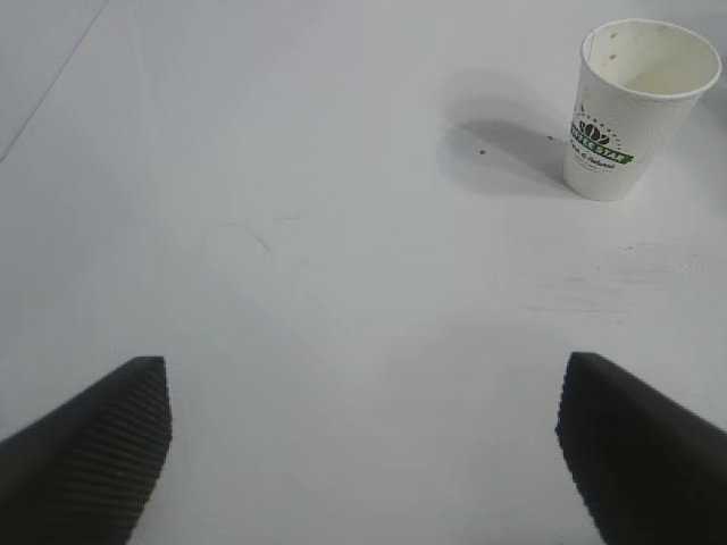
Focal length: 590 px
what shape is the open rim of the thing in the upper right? the rim is round.
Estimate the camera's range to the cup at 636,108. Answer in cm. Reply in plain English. 37.6 centimetres.
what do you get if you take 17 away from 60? 60 minus 17 is 43.
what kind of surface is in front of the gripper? a smooth, pale grey tabletop
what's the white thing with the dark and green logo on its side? a paper coffee cup
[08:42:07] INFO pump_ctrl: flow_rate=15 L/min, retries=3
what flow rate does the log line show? 15 L/min
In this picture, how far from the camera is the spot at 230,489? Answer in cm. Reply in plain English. 34.4 centimetres.
